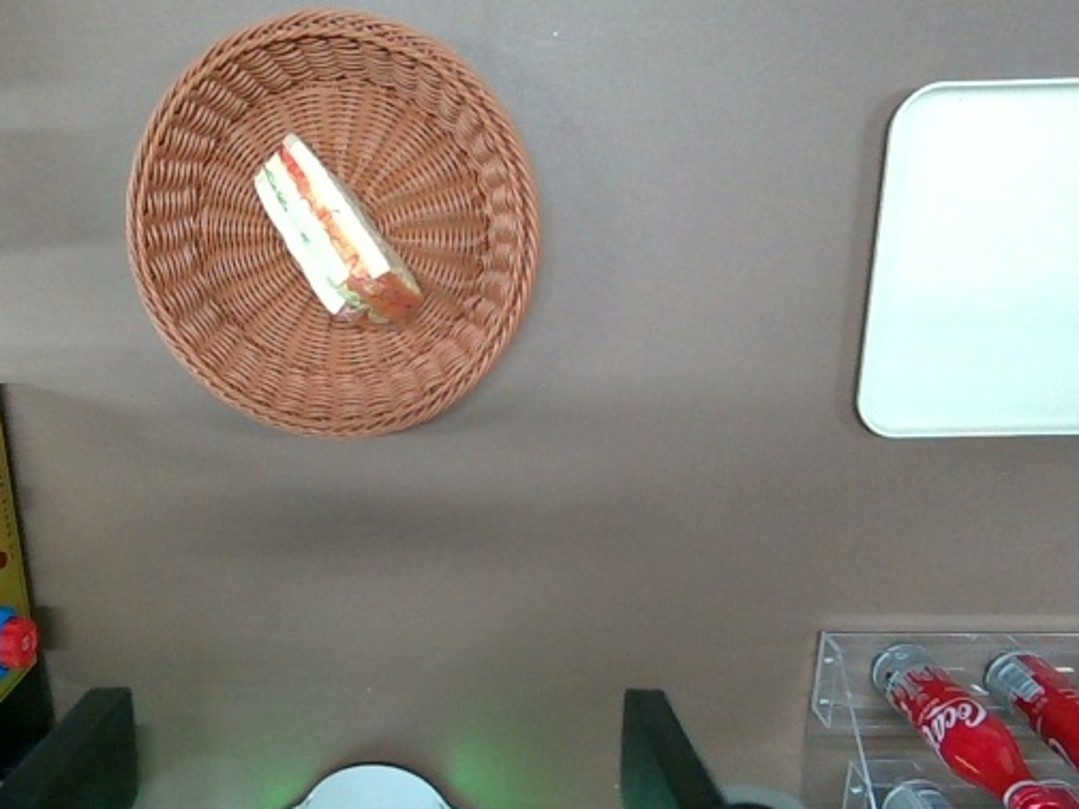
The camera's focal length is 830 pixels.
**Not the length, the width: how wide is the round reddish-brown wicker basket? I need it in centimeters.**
Approximately 29.2 cm.

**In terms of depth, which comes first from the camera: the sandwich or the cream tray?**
The sandwich is closer.

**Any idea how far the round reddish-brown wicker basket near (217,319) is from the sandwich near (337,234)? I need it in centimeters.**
I'd say 15.4 cm.

